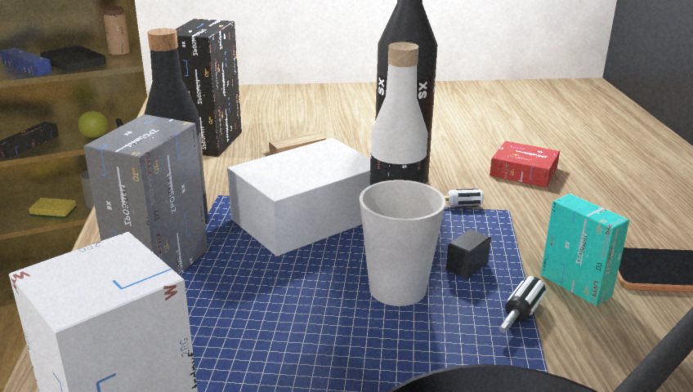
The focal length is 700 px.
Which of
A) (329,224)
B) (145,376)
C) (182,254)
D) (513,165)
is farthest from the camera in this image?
(513,165)

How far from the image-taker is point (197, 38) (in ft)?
3.087

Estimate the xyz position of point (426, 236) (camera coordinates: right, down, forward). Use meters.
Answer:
(0.076, 0.038, 0.658)

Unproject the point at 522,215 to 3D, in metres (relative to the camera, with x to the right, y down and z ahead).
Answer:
(0.220, 0.024, 0.872)

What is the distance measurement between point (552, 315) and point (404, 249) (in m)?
0.167

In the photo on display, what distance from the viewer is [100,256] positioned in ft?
1.299

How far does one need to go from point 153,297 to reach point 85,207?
1.931 metres

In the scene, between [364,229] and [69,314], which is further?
[364,229]

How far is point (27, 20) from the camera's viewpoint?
2013 millimetres

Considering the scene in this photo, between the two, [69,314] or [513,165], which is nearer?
[69,314]

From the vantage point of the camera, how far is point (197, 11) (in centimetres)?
124.0

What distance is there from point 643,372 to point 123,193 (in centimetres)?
48.3

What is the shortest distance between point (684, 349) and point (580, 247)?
0.531 feet

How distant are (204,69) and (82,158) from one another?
145.0cm

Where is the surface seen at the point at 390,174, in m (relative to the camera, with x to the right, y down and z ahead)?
(0.046, -0.023, 0.732)

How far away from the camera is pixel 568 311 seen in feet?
2.286

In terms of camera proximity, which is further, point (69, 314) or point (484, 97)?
point (484, 97)

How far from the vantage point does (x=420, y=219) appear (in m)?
0.641

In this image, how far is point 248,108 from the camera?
1199 mm

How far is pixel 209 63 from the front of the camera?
953mm

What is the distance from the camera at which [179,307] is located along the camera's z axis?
382 millimetres

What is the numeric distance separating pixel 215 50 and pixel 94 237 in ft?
1.019

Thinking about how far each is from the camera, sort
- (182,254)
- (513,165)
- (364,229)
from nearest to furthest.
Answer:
(364,229), (182,254), (513,165)
